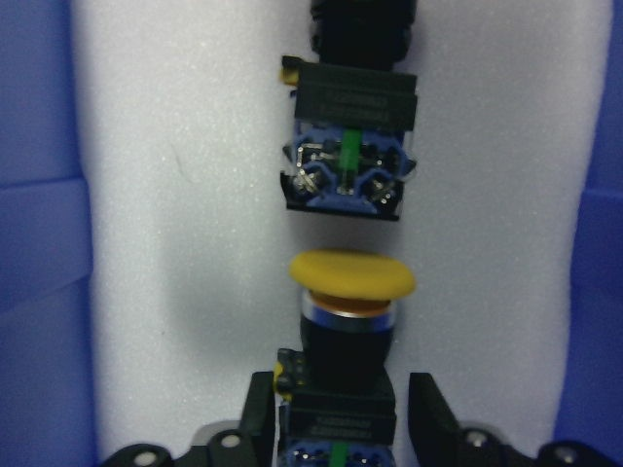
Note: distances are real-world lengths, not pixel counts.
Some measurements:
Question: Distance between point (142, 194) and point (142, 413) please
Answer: Roughly 90 millimeters.

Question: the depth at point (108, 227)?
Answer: Roughly 170 millimeters.

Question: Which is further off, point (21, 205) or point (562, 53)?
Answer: Point (562, 53).

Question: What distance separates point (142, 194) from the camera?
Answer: Roughly 168 millimeters.

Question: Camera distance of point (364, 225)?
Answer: Roughly 172 millimeters.

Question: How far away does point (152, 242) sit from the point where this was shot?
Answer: Roughly 171 millimeters.

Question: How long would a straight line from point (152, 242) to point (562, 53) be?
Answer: Roughly 166 millimeters.

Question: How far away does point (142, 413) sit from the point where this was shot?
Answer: Roughly 183 millimeters.

